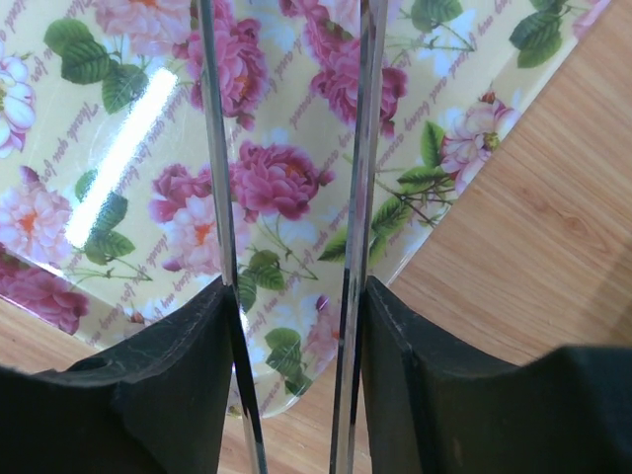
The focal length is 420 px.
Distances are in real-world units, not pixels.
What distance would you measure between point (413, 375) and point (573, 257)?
0.156 metres

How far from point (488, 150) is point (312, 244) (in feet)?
0.246

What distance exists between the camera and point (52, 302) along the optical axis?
0.157m

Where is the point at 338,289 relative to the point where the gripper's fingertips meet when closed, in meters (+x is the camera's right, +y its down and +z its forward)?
(0.022, 0.005, 0.031)

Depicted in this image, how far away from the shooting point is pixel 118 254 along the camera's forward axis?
163 millimetres

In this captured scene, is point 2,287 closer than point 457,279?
Yes

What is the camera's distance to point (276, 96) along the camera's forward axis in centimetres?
15.4

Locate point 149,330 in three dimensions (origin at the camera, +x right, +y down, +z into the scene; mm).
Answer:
(-38, 21, 94)

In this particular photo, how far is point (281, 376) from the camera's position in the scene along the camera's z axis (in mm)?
183

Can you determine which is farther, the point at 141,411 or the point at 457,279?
the point at 457,279

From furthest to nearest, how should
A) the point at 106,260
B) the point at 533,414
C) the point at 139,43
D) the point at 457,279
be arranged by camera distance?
the point at 457,279 > the point at 106,260 > the point at 139,43 > the point at 533,414

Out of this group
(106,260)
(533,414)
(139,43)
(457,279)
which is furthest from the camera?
(457,279)

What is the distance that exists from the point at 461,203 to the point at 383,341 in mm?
102

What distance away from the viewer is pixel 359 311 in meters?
0.129

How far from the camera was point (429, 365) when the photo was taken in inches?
2.79

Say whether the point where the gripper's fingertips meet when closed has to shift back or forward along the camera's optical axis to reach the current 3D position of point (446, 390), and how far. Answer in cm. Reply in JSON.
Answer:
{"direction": "back", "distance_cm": 9.3}

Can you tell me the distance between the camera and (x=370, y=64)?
0.155m

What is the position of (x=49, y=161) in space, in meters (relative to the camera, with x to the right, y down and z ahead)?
(-0.098, -0.028, 0.150)

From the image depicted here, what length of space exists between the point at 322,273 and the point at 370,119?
64mm

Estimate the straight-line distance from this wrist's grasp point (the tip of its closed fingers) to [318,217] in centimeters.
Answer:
3.5

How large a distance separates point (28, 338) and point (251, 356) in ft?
0.308

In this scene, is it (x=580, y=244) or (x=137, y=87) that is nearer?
(x=137, y=87)

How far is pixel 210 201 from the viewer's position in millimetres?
162

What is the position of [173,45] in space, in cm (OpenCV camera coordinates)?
(-5.0, -6.7, 14.5)

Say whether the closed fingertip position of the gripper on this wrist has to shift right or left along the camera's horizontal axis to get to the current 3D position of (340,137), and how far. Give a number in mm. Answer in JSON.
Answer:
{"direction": "right", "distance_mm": 22}

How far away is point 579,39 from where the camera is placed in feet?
0.496
